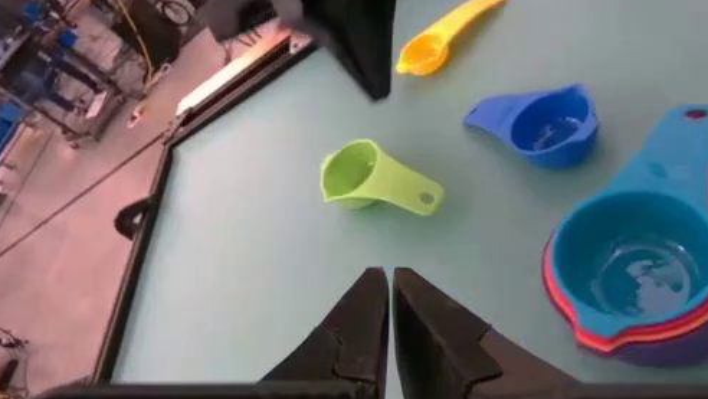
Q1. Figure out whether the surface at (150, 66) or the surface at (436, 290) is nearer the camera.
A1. The surface at (436, 290), it seems.

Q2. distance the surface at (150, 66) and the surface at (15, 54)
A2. ~97.0 cm

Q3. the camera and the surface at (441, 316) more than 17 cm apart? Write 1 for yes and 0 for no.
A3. 0

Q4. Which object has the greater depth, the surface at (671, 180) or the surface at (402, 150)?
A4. It would be the surface at (402, 150).

